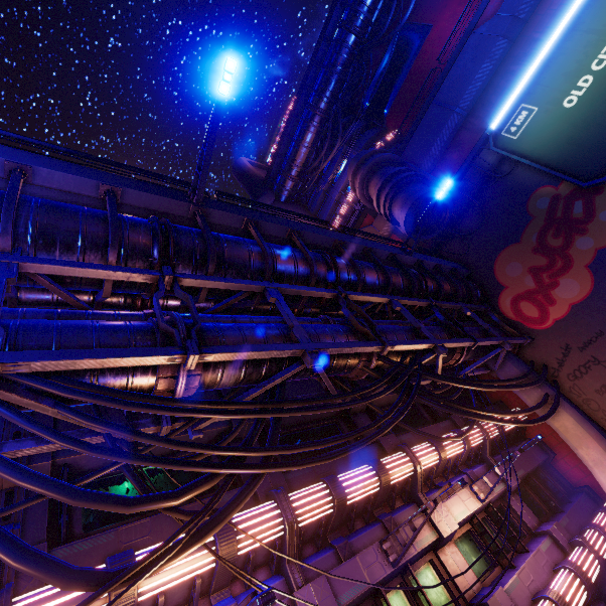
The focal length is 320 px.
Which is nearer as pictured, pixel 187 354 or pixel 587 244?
pixel 187 354

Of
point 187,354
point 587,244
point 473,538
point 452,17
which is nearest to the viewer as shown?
point 187,354

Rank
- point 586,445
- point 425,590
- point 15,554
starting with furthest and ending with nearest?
point 586,445
point 425,590
point 15,554

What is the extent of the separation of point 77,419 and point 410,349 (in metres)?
8.38

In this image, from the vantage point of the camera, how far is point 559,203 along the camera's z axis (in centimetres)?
1449

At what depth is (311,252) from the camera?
996cm

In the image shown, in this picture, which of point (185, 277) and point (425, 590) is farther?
point (425, 590)

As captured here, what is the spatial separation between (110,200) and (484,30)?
23647 mm

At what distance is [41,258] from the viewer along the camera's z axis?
543cm

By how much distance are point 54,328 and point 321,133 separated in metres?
40.8

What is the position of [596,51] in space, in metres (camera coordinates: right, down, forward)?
(12.08, -10.35, 13.23)

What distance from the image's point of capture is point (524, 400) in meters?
13.8

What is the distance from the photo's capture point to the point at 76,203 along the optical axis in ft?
22.9

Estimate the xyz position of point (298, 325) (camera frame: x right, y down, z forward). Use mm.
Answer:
(-100, 500, 7196)

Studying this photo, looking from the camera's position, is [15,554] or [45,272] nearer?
[15,554]

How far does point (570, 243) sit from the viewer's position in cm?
1412

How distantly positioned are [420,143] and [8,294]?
23.5 meters

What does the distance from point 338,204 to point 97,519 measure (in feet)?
127

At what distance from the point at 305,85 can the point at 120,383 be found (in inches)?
1639

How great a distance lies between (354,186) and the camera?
831 inches

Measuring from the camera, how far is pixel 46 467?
670 centimetres

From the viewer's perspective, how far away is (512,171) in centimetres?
1603

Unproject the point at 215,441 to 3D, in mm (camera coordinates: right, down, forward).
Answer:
(-2497, 3963, 9268)
